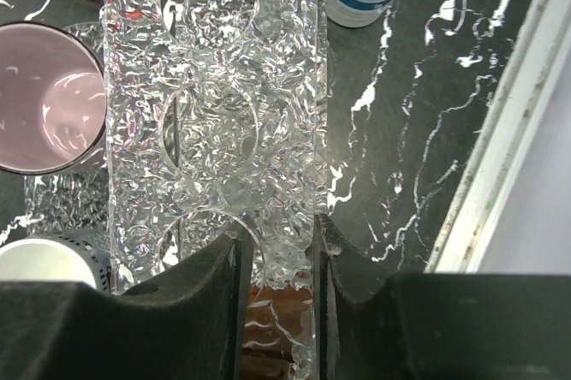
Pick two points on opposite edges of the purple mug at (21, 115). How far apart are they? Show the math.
Actual size ≈ 8.6 cm
Edge pixels: (21, 21), (21, 174)
Size in pixels = 174 - 21 = 153 px
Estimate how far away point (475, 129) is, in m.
0.336
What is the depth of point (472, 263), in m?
0.358
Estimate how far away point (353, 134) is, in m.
0.324
